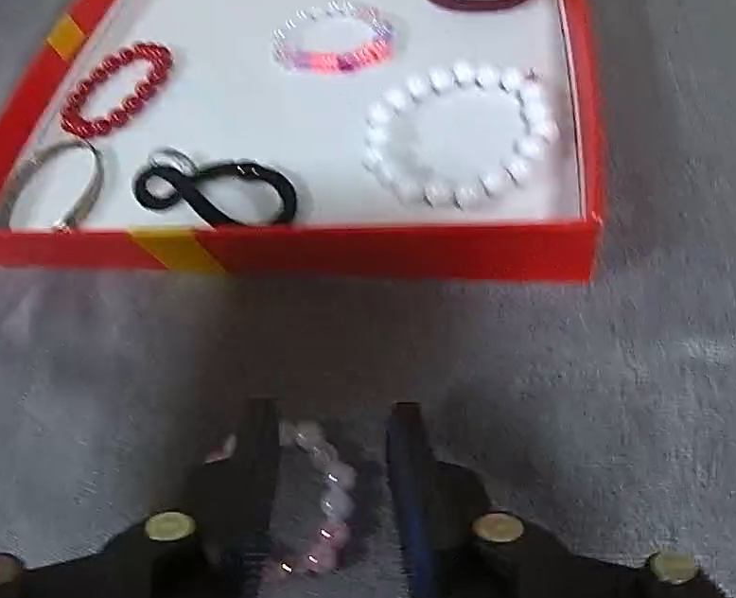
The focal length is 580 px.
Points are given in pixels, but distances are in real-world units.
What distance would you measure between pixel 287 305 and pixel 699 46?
0.200 meters

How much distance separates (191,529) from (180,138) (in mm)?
191

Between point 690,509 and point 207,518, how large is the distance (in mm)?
119

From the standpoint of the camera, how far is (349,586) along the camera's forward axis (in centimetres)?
13.9

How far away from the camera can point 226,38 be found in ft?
0.849

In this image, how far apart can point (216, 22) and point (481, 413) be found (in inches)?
9.27

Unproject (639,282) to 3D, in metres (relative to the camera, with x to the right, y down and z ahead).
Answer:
(0.081, -0.004, 0.160)

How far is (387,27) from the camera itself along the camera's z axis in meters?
0.224

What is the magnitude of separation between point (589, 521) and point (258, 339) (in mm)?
111

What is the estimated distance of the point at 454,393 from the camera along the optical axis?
0.158 m

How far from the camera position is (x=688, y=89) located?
0.191 meters

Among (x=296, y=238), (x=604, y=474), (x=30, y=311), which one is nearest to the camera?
(x=604, y=474)

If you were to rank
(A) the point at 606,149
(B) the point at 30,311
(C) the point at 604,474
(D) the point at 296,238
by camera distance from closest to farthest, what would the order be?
(C) the point at 604,474 → (D) the point at 296,238 → (A) the point at 606,149 → (B) the point at 30,311

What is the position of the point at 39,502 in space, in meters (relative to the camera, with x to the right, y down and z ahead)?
(-0.110, 0.072, 0.167)

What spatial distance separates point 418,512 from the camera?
87 millimetres

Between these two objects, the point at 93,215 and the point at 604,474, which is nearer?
the point at 604,474

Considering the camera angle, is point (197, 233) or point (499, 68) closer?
point (197, 233)

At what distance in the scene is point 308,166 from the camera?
0.669 ft

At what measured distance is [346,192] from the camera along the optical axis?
0.194 m

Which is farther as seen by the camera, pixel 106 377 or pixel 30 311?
pixel 30 311

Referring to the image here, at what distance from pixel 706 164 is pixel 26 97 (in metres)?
0.314

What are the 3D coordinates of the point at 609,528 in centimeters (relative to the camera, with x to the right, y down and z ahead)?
(6.2, 5.8, 13.1)

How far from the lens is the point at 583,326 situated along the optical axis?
0.158 m
